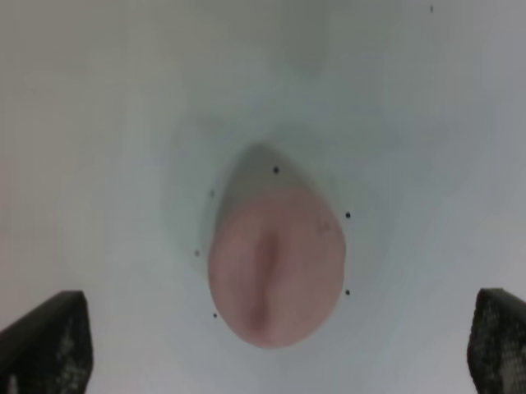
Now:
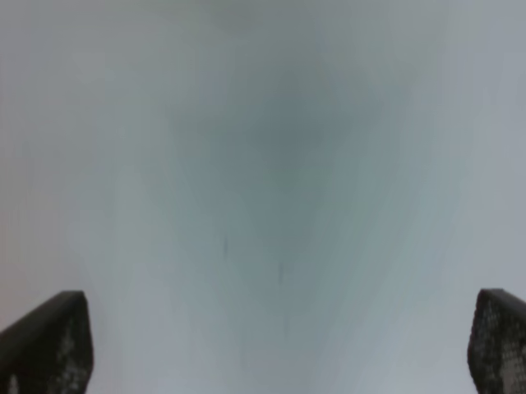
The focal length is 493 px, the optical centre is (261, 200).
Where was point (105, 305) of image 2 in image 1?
[88, 212]
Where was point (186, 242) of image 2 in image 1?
[207, 133]
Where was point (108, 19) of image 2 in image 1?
out of view
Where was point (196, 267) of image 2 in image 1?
[218, 169]
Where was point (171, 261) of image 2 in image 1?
[183, 158]
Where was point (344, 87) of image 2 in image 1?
out of view
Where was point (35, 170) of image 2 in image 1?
out of view
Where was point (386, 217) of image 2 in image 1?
[499, 117]
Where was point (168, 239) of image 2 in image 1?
[181, 126]
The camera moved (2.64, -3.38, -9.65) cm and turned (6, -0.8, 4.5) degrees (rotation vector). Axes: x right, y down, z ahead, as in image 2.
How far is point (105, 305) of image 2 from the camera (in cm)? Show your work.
Same point in image 1: (88, 212)
Lens distortion: small
Corrected for the turn = (88, 212) rotated by (-6, 0.8, -4.5) degrees = (98, 277)
Parallax in y = 277 - 305 = -28 px
Pixels from centre = 277 - 200 = 77 px
Depth = (focal length * move down - pixels from centre * move ahead) / parallax = (493 * (-3.38) - 77 * (-9.65)) / (-28) = (-1666.34 - (-743.05)) / (-28) = -923.29 / (-28) = 33.0 cm
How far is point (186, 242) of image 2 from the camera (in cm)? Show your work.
Same point in image 1: (207, 133)
Lens distortion: small
Corrected for the turn = (207, 133) rotated by (-6, 0.8, -4.5) degrees = (211, 189)
Parallax in y = 189 - 242 = -53 px
Pixels from centre = 189 - 200 = -11 px
Depth = (focal length * move down - pixels from centre * move ahead) / parallax = (493 * (-3.38) - (-11) * (-9.65)) / (-53) = (-1666.34 - 106.15) / (-53) = -1772.49 / (-53) = 33.4 cm
